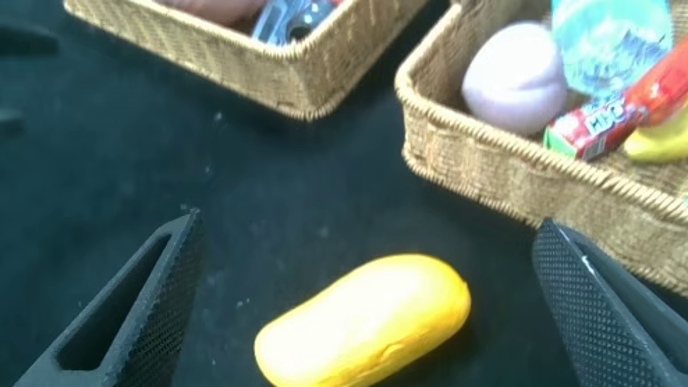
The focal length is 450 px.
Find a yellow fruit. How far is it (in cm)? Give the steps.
Pixel: (392, 309)
Edge pixels: (272, 383), (454, 272)
Span in pixels = sqrt((454 - 272)^2 + (383 - 272)^2) = 213 px
Physical span: about 11.3 cm
Depth = focal length * physical span / span in pixels = 450 * 11.3 / 213 = 23.9 cm
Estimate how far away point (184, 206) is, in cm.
34.9
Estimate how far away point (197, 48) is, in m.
0.376
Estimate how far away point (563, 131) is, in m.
0.278
